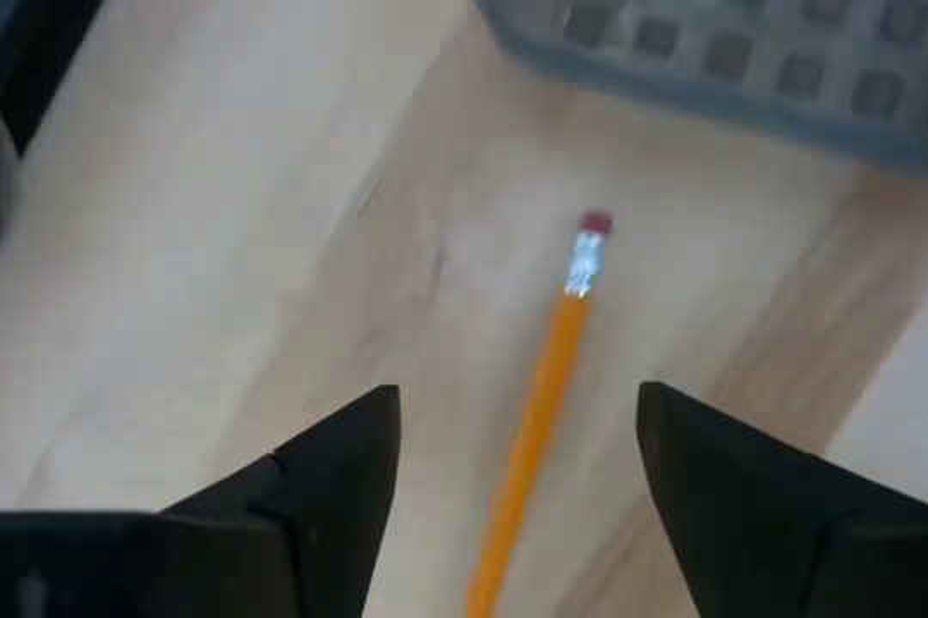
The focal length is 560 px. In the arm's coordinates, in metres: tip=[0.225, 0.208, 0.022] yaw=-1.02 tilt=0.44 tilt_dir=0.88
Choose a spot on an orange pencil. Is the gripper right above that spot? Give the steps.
Orange pencil: at (557, 351)
Going straight down, the gripper lands at: (531, 398)
Error right in the picture ~ 0.006 m
Error up in the picture ~ 0.012 m
Picture right, in the arm's axes = (cos(yaw), sin(yaw)) = (cos(-1.02), sin(-1.02)) = (0.523, -0.852)
Picture up, in the arm's axes = (-sin(yaw), cos(yaw)) = (0.852, 0.523)
Move = error right * picture right + error up * picture up = 0.006 * (0.523, -0.852) + 0.012 * (0.852, 0.523) = (0.013, 0.001) m
Target = tip + move = (0.225, 0.208) + (0.013, 0.001) = (0.238, 0.209) m
Distance to move = sqrt(0.013**2 + 0.001**2) = 0.013 m
Lined up (within 0.02 m)? 0.013 < 0.02, so yes
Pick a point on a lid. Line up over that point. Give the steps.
Lid: at (743, 62)
Going straight down, the gripper lands at: (531, 398)
Error right in the picture ~ 0.050 m
Error up in the picture ~ 0.080 m
Picture right, in the arm's axes = (cos(yaw), sin(yaw)) = (cos(-1.02), sin(-1.02)) = (0.523, -0.852)
Picture up, in the arm's axes = (-sin(yaw), cos(yaw)) = (0.852, 0.523)
Move = error right * picture right + error up * picture up = 0.050 * (0.523, -0.852) + 0.080 * (0.852, 0.523) = (0.094, -0.001) m
Target = tip + move = (0.225, 0.208) + (0.094, -0.001) = (0.319, 0.207) m
Distance to move = sqrt(0.094**2 + (-0.001)**2) = 0.094 m
Lined up already (within 0.02 m)? 0.094 >= 0.02, so no
